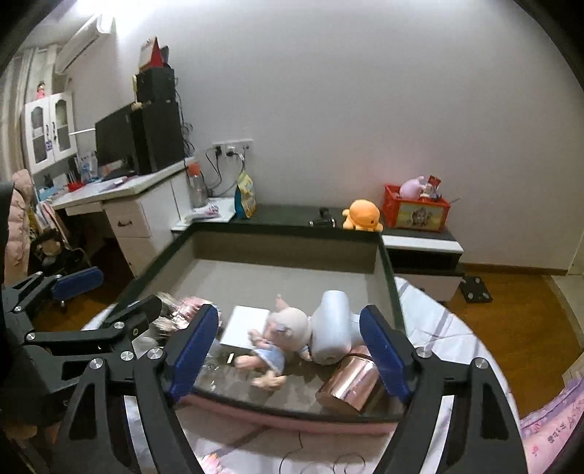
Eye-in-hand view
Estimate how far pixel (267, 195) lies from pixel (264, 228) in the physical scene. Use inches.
39.3 inches.
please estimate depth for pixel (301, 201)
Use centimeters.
124.4 centimeters.
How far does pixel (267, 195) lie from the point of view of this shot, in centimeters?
125.9 centimeters.
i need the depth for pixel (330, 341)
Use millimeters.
163 millimeters.
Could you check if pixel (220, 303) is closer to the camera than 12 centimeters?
No.
